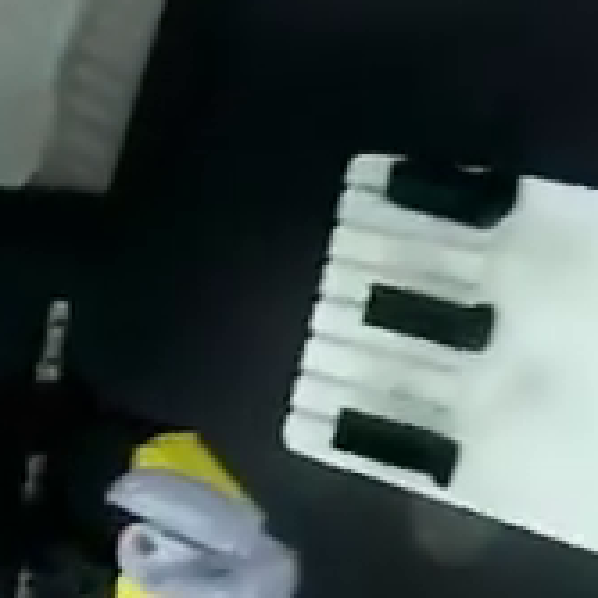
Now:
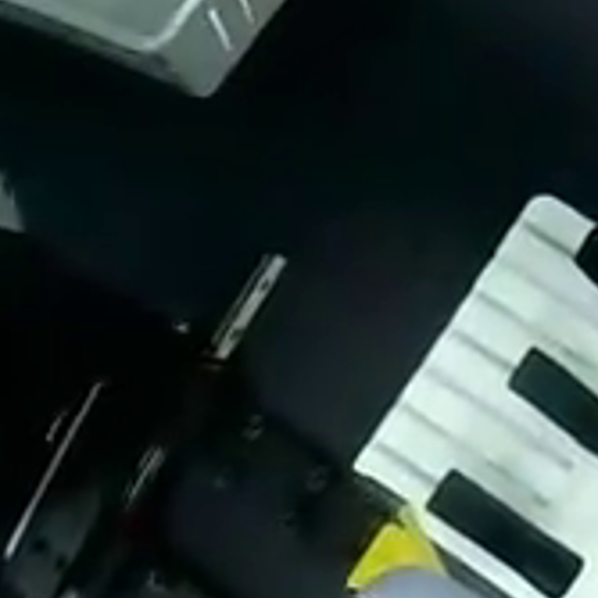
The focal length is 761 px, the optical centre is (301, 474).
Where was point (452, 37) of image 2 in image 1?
[263, 59]
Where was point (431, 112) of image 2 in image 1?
[264, 128]
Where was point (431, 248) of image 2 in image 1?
[295, 237]
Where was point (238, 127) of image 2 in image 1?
[140, 203]
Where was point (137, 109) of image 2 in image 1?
[66, 220]
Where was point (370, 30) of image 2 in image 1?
[203, 84]
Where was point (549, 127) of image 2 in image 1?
[356, 95]
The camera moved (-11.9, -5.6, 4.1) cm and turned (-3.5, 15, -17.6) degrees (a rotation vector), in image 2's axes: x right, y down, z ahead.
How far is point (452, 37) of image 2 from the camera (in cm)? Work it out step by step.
Match in image 1: (263, 59)
Lens distortion: too large to triangulate
Depth by eye ~ 32.9 cm
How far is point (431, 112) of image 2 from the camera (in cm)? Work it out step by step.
Match in image 1: (264, 128)
Lens distortion: too large to triangulate
Depth by eye ~ 33.1 cm
